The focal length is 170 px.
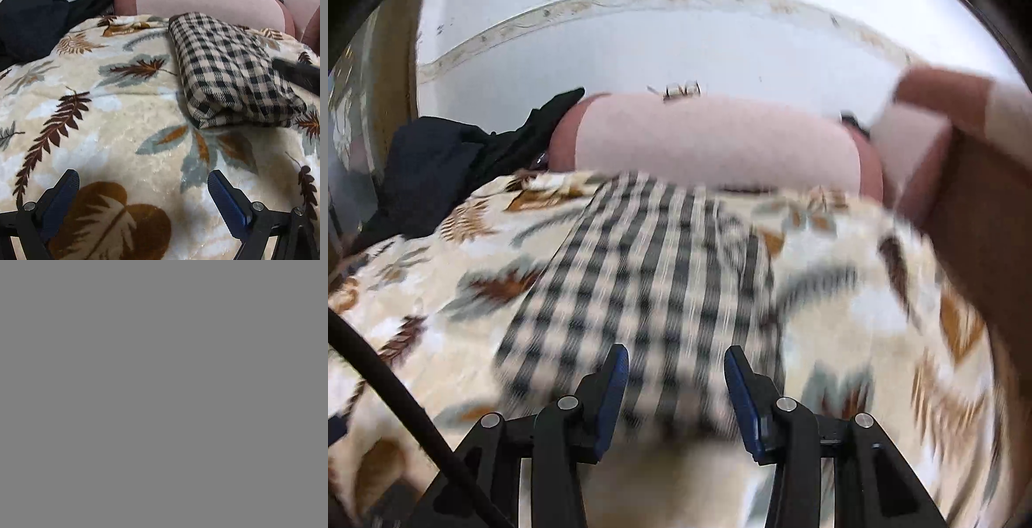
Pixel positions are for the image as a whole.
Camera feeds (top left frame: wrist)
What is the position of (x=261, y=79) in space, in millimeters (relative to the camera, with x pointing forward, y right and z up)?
(227, 168, 79)

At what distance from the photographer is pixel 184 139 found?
0.209 m

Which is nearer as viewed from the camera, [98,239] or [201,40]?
[98,239]

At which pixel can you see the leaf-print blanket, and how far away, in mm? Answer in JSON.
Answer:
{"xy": [96, 117], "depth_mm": 225}

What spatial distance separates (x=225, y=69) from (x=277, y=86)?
0.115 m

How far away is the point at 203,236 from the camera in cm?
13.4

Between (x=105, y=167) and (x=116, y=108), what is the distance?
3.66 inches

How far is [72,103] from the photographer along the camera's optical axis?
0.792 feet

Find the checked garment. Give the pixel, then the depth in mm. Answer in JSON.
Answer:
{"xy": [233, 71], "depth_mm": 227}

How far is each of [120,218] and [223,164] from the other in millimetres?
129

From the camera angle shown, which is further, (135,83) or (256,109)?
(135,83)

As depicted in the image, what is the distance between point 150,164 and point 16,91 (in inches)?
13.08

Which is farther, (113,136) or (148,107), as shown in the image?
(148,107)

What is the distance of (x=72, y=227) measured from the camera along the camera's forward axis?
12.9cm

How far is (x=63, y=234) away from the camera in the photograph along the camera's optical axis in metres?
0.122

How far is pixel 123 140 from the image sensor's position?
20.2cm

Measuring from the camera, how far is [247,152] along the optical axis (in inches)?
7.78

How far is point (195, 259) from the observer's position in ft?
0.392

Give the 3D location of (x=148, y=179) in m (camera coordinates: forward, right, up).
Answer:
(0.172, -0.012, -0.053)
